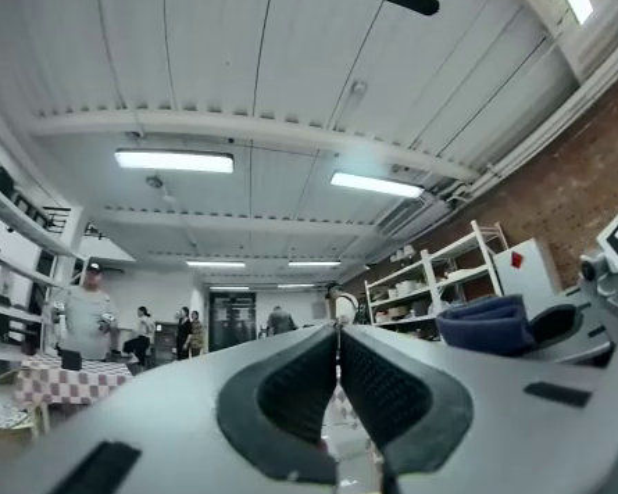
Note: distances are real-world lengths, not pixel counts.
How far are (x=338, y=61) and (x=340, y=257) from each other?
462.4cm

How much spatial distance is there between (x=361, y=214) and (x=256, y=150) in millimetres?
2238

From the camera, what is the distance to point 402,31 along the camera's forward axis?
0.967 meters

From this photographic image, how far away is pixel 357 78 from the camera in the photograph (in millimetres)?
1375

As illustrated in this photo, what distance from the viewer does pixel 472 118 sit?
1.659 meters

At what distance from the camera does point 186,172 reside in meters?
2.326

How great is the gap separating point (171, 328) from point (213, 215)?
3655mm

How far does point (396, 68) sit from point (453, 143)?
53.29 inches

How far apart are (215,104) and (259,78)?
0.473m

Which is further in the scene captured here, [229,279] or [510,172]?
[229,279]

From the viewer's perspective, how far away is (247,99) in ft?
5.026

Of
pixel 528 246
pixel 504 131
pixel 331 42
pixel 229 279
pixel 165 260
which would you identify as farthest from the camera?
pixel 229 279

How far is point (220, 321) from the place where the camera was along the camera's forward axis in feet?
17.547

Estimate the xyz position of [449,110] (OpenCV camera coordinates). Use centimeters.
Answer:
(144.5, -141.3, 160.2)

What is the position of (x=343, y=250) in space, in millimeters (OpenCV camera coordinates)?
(862, 96, 5175)

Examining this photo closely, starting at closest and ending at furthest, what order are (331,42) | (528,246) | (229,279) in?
(331,42)
(528,246)
(229,279)

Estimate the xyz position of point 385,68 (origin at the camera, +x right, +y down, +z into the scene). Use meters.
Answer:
(0.598, -1.464, 1.277)

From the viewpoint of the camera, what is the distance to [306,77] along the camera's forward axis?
1.372 meters

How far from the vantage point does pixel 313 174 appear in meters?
2.552

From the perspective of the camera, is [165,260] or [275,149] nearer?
[275,149]

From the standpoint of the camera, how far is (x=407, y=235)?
3951 mm

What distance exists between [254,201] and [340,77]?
2.123 m

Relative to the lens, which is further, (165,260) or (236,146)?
(165,260)
